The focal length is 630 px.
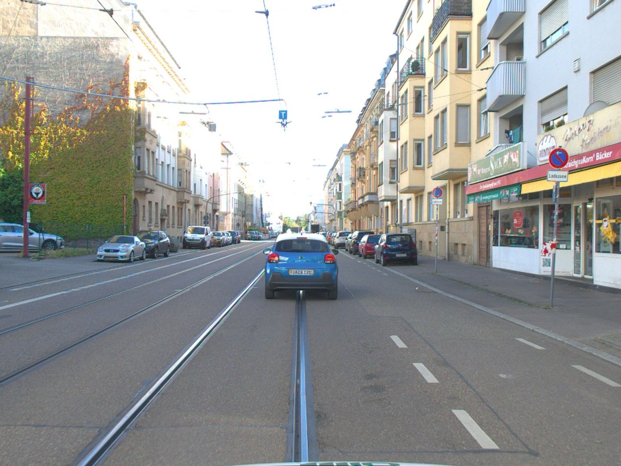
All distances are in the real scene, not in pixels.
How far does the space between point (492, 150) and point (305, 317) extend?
16.4m

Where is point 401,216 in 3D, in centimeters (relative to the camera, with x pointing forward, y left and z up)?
(4887, -714, 123)

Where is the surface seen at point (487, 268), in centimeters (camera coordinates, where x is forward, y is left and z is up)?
(2590, -735, -139)

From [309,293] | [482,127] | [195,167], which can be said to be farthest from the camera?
[195,167]

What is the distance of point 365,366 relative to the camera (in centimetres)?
749

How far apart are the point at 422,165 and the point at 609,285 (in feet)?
79.2

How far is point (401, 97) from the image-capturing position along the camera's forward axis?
42.1 meters

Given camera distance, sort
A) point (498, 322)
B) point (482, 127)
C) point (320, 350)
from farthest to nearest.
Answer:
point (482, 127)
point (498, 322)
point (320, 350)

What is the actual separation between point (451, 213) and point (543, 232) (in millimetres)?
12111

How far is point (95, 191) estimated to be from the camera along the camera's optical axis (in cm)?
4508

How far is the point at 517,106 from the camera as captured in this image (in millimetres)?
22391

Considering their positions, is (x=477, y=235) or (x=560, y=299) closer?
(x=560, y=299)

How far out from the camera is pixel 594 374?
7.17 metres

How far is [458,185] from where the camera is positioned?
3095cm

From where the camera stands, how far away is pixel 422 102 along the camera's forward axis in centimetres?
3920

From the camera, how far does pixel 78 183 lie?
45.1 metres

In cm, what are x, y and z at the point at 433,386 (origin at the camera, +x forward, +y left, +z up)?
(659, -129, -154)

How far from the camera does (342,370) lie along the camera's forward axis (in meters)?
7.29

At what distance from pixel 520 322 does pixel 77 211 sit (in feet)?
130

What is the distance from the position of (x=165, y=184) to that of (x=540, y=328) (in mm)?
49805

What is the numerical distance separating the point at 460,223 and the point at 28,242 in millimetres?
20636

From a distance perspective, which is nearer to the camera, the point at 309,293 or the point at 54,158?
the point at 309,293

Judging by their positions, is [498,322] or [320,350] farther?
[498,322]
